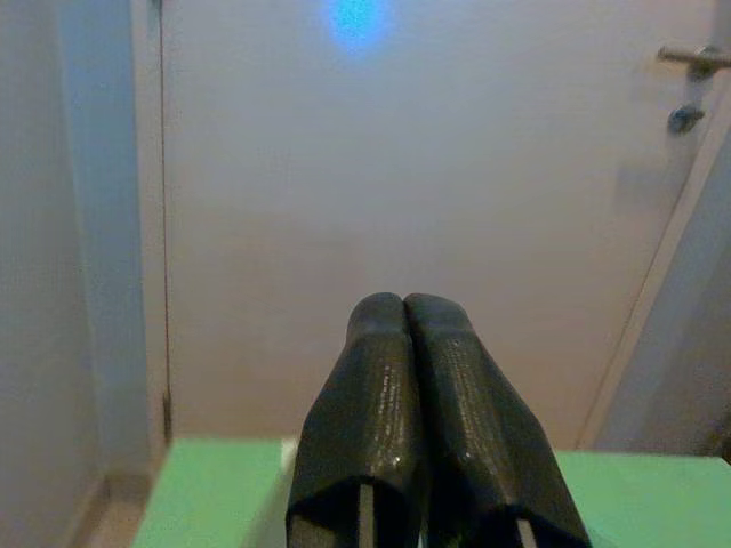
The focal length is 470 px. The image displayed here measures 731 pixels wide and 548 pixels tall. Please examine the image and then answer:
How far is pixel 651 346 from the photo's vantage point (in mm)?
933

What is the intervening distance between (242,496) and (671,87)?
82.7 centimetres

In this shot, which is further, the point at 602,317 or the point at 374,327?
the point at 602,317

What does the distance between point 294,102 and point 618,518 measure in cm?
63.4

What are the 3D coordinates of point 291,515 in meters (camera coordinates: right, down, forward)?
(-0.010, 0.032, 0.061)

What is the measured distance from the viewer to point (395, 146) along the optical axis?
2.354 ft

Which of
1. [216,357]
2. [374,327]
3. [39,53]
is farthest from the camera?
[216,357]

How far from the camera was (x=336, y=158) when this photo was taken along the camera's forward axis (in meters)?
0.71

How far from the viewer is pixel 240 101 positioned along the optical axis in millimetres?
669

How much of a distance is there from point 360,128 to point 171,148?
0.28m

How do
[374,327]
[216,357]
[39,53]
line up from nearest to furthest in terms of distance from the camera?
1. [374,327]
2. [39,53]
3. [216,357]

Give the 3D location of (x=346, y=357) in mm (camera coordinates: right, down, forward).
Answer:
(-4, 13, 72)

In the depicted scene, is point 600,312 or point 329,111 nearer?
point 329,111

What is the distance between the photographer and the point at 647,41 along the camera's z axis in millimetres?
694

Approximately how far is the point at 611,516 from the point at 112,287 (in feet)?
2.47

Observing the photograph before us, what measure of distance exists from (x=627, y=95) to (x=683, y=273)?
37.0 cm

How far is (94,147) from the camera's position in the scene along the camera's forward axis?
0.67 meters

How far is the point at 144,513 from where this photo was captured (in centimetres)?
33.8

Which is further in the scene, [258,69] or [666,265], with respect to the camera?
[666,265]

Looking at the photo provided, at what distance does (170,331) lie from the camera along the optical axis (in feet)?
2.63

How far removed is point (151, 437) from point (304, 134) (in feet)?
2.09

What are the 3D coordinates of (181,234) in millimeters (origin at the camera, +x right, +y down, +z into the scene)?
(-300, -63, 737)

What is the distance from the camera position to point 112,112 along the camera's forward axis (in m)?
0.66
